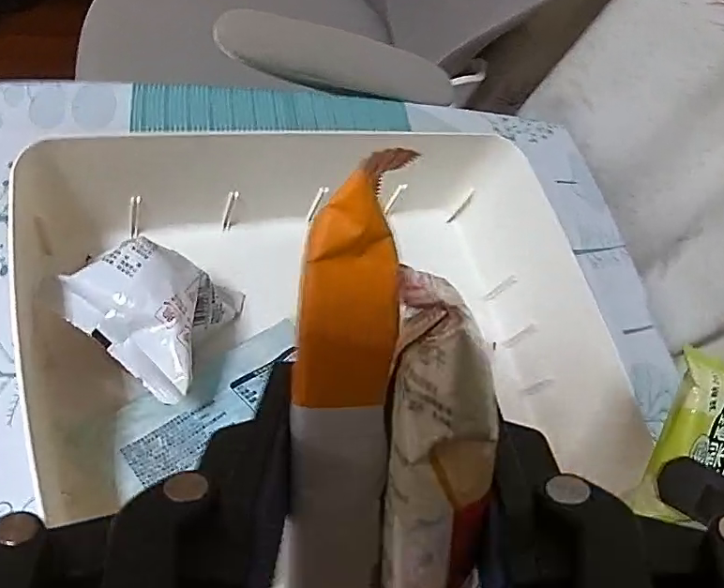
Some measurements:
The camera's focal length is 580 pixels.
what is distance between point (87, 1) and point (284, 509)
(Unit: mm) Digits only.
1526
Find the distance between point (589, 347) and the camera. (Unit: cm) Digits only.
35
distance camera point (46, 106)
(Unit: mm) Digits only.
350
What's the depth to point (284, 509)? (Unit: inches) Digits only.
4
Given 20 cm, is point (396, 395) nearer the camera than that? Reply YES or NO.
YES
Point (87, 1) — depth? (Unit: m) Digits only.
1.22
